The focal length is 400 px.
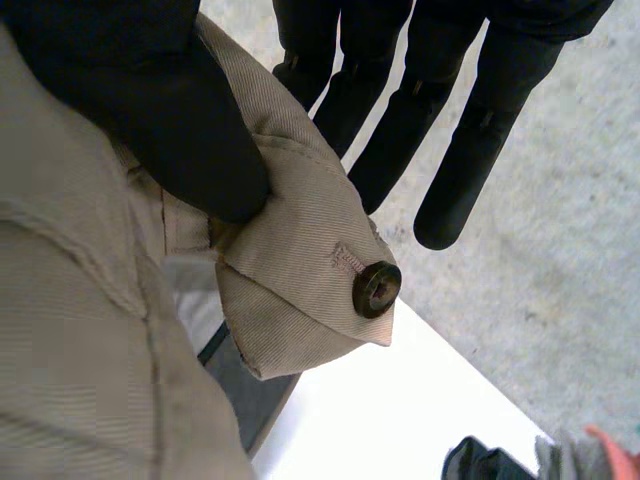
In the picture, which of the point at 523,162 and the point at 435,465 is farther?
the point at 523,162

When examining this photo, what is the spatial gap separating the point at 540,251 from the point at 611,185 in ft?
0.358

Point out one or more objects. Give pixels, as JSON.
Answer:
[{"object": "dark button", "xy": [378, 288]}]

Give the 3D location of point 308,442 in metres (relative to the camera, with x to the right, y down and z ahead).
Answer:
(-0.005, 0.136, 0.259)

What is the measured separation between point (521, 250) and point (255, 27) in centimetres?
52.1

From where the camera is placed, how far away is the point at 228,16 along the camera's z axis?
0.644 metres

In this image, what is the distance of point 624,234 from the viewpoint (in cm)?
46.5

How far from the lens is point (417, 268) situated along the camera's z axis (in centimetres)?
56.9

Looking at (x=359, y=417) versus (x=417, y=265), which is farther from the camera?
(x=417, y=265)

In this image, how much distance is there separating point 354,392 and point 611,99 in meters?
0.444

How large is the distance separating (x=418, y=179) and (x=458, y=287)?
161 mm

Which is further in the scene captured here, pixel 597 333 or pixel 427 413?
pixel 597 333

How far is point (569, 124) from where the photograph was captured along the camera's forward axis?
47.3 cm

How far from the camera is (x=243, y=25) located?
635 millimetres

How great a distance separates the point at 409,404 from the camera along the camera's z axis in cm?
37.0

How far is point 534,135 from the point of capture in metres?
0.490

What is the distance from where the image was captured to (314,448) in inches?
10.17

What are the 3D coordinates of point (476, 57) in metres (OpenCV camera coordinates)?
(0.206, -0.231, 0.503)
